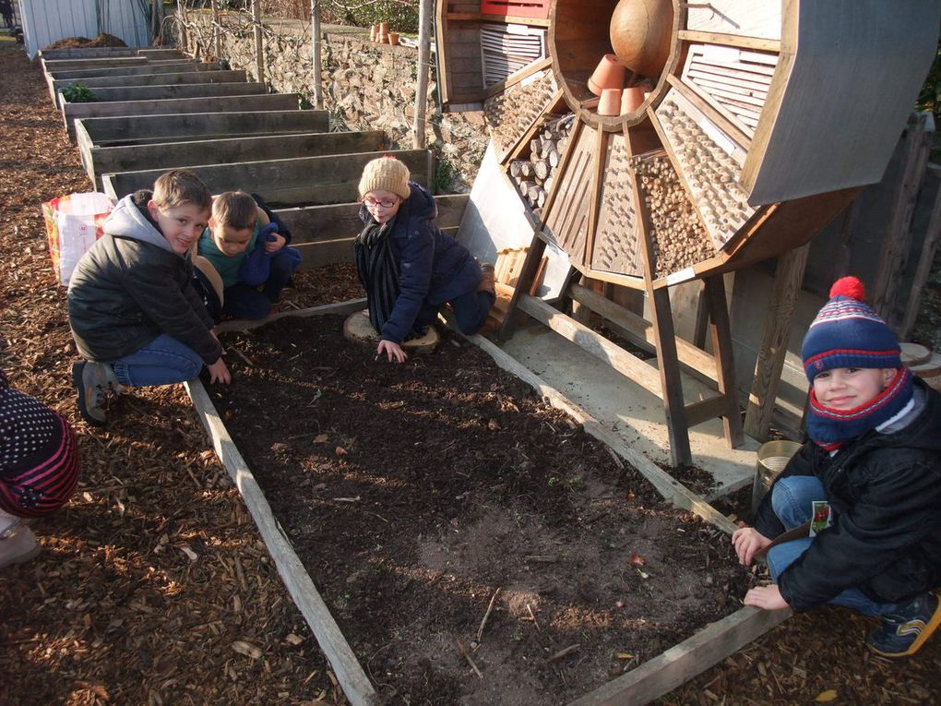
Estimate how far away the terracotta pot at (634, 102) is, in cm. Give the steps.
Edge pixels: (630, 87), (630, 113)
Actual size ≈ 11.9 cm
Size in pixels = 113 - 87 = 26 px
Focal length ≈ 700 px
Distance from the camera = focal length × actual size / size in pixels = 700 × 11.9 / 26 = 320.4 cm
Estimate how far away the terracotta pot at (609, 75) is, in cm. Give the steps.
Edge pixels: (612, 54), (597, 96)
Actual size ≈ 21.0 cm
Size in pixels = √((612 - 597)² + (96 - 54)²) = 45 px
Distance from the camera = focal length × actual size / size in pixels = 700 × 21.0 / 45 = 326.7 cm
